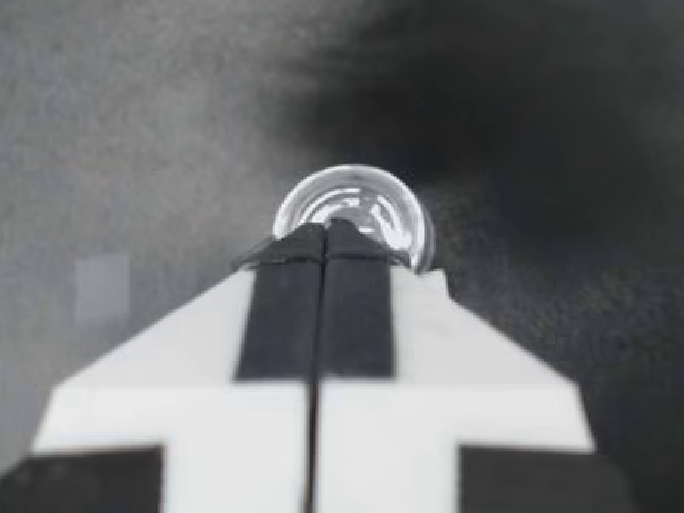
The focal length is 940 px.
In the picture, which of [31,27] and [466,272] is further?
[31,27]

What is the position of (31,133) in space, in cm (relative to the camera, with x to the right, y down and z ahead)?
(-11.2, -4.4, 33.6)

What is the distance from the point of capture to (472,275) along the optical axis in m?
0.295

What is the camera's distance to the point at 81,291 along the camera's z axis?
0.312 metres

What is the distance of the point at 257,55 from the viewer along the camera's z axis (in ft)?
1.096

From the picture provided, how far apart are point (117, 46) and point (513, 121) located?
146 mm

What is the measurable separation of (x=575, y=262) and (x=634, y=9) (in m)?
0.093

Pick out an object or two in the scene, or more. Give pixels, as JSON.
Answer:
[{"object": "lid", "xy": [356, 209]}]

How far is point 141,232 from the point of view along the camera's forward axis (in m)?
0.316

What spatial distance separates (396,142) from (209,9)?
0.296ft

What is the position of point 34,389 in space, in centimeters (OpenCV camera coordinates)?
(-9.9, 4.3, 30.2)

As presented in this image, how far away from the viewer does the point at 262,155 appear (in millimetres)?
320

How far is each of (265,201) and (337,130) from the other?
0.114 ft

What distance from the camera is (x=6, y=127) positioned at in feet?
1.109

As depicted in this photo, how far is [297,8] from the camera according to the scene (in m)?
0.339

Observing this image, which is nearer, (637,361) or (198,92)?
(637,361)

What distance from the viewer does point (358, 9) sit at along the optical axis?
33.5 centimetres
